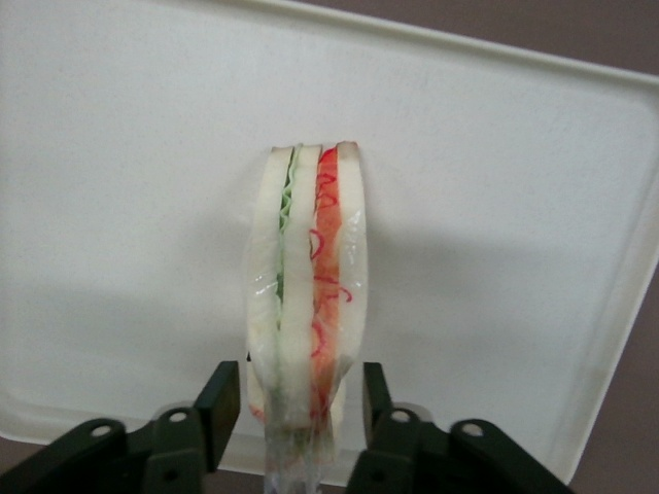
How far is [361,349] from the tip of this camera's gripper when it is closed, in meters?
0.082

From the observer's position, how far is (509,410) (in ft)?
0.825

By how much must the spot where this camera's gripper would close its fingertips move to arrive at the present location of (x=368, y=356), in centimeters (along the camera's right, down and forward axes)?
(3.4, 1.0, 7.7)

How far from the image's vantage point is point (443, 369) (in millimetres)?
243

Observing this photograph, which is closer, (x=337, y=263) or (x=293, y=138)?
(x=337, y=263)

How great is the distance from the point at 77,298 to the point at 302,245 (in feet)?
0.490

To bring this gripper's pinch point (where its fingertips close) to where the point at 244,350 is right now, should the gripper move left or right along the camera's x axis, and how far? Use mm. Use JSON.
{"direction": "left", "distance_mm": 40}

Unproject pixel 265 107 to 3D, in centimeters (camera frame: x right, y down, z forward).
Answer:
(-3.5, -7.5, 20.5)

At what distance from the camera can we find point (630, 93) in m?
0.204

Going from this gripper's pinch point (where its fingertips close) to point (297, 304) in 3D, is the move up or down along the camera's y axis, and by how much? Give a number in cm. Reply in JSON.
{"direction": "up", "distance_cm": 3.2}

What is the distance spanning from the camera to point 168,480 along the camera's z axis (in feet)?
0.274

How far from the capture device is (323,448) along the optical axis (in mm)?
147

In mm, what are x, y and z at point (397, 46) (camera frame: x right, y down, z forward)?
(33, -103, 198)

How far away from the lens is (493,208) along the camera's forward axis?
0.718 feet

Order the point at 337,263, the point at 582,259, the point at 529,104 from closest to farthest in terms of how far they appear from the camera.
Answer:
the point at 337,263
the point at 529,104
the point at 582,259

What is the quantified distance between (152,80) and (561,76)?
208 mm

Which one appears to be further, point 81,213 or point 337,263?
point 81,213

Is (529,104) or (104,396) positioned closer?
(529,104)

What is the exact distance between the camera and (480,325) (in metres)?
0.236

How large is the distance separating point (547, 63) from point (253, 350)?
7.79 inches

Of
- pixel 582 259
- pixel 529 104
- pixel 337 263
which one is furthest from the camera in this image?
pixel 582 259

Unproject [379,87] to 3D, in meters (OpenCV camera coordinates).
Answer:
(0.024, -0.084, 0.203)

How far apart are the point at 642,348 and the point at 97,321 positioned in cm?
32.8

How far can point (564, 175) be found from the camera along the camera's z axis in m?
0.215

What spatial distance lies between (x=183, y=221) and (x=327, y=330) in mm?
114

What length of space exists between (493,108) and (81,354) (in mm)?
273

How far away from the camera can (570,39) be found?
0.198 meters
